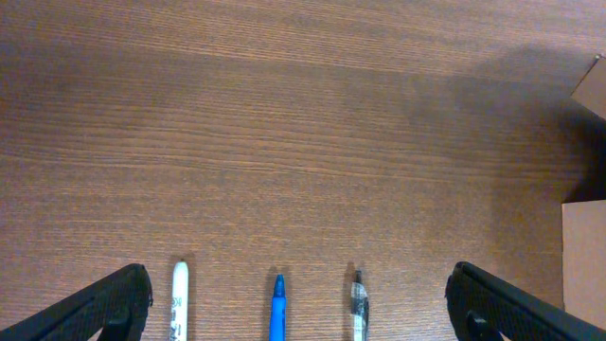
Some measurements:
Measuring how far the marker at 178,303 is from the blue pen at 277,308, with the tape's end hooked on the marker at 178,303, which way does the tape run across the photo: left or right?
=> Right
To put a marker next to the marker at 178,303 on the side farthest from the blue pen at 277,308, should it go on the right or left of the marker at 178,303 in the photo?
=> Left
